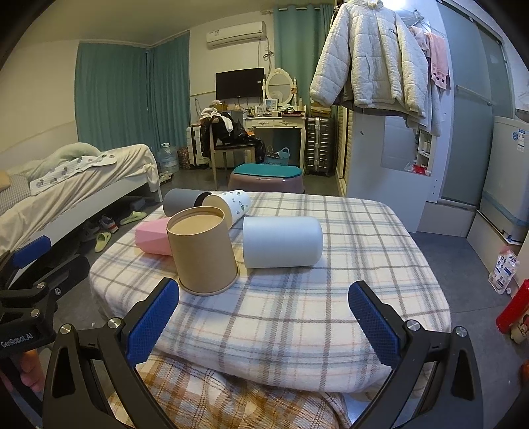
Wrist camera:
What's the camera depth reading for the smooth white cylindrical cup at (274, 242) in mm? 250 millimetres
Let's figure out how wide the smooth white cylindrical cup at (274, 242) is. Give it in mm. 66 millimetres
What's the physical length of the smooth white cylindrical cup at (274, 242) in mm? 101 millimetres
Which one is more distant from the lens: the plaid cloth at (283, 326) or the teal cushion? the teal cushion
